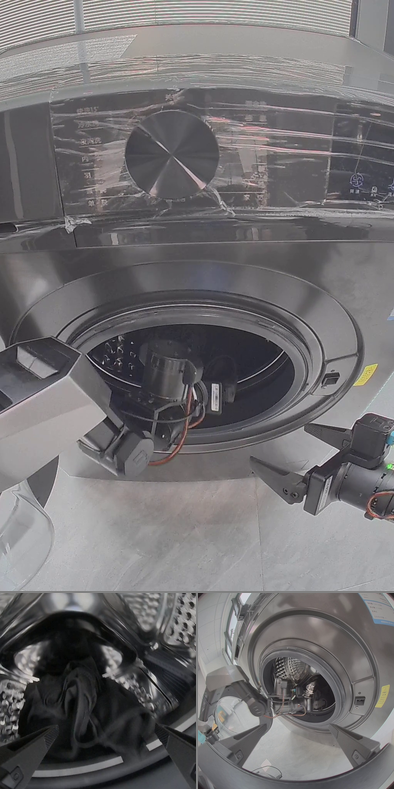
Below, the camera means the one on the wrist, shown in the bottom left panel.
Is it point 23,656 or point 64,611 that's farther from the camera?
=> point 23,656
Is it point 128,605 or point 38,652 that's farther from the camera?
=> point 38,652
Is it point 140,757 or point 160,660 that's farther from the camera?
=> point 160,660
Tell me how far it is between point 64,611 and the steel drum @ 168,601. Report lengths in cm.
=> 26.8
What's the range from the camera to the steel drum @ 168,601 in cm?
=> 16.9
